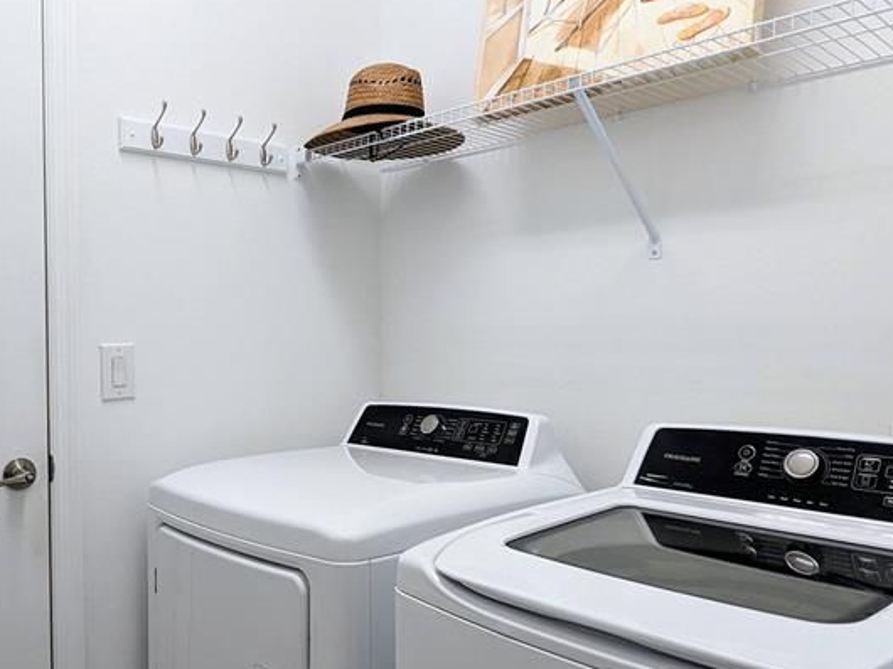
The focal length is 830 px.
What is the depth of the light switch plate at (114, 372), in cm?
182.8
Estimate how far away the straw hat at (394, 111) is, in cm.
190.8
